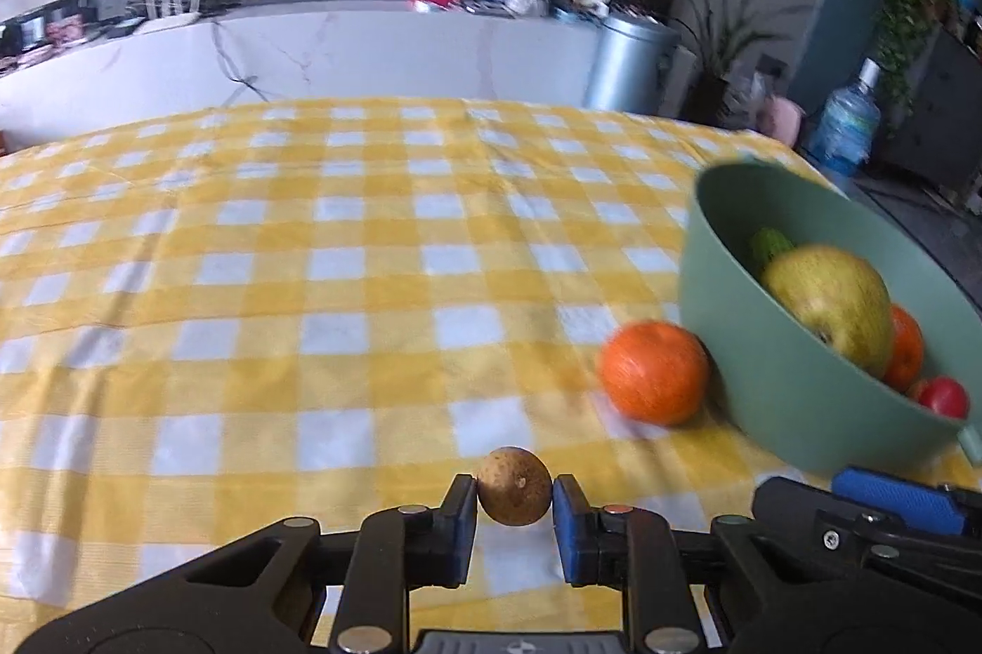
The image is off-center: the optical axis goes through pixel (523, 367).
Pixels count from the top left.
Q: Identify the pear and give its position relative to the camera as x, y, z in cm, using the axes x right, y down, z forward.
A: (10.8, -2.0, 15.8)
